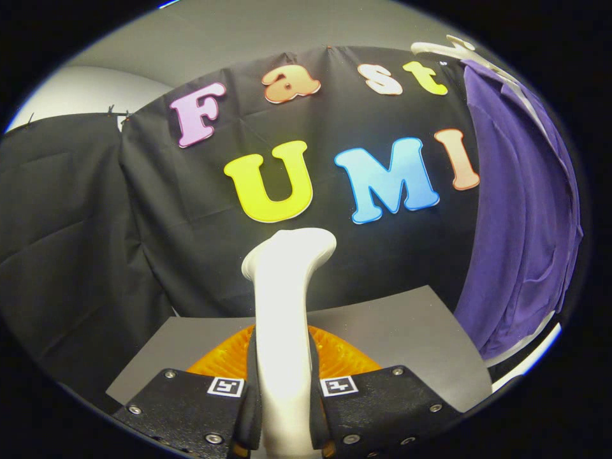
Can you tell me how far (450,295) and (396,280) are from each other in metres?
0.327

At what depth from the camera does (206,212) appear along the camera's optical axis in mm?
728

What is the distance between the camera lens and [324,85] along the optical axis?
2.142ft

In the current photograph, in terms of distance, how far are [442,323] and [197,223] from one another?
31.95 inches

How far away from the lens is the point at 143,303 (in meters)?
0.574

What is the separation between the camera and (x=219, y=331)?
0.980ft

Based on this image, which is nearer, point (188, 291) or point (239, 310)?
point (188, 291)

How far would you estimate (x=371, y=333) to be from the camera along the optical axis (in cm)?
24.7

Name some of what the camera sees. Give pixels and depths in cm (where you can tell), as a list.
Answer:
- grey board [410,319]: 25.0 cm
- pale hanger [445,48]

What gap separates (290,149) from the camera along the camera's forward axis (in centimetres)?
72.0

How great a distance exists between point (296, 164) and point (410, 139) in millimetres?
472

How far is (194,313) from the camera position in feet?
2.348

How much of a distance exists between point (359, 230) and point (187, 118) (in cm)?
86.3

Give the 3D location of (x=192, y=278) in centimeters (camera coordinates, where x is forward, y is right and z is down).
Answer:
(72.7, -45.0, 22.6)

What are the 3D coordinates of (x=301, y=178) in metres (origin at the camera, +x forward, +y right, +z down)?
(0.740, -0.014, -0.211)

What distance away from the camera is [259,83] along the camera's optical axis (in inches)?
26.11

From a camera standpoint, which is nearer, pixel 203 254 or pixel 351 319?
pixel 351 319

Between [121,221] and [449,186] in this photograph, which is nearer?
[121,221]
